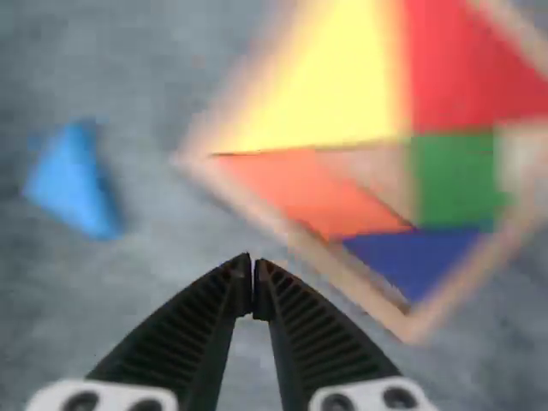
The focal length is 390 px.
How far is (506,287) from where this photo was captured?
17.2 centimetres

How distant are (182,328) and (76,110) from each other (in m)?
0.112

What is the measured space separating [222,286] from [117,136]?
0.088m

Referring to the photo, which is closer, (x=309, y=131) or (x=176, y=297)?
(x=176, y=297)

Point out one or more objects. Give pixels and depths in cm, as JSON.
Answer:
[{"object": "yellow triangle", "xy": [334, 94], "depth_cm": 14.5}, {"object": "light blue triangle", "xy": [68, 181], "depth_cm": 15.4}, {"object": "red triangle", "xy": [462, 61], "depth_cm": 14.4}, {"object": "green square", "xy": [454, 175], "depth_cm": 15.4}, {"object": "orange triangle", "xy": [318, 193], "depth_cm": 15.4}, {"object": "square wooden tray", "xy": [412, 324], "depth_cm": 17.0}]

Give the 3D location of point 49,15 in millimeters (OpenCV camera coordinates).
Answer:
(-87, -73, 154)

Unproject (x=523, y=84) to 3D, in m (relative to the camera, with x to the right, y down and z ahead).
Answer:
(0.094, -0.043, 0.145)

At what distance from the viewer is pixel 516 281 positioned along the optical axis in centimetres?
17.1

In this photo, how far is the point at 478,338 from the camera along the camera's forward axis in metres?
0.176

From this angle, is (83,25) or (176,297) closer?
(176,297)

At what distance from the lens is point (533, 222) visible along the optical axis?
165 millimetres

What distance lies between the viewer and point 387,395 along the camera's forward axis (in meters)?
0.074

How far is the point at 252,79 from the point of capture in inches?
6.04

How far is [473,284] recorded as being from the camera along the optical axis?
171 mm

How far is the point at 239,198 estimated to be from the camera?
154mm

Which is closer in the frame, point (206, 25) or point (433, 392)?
point (206, 25)

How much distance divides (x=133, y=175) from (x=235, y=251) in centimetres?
5.4

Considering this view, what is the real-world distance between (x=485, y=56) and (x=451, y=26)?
17mm
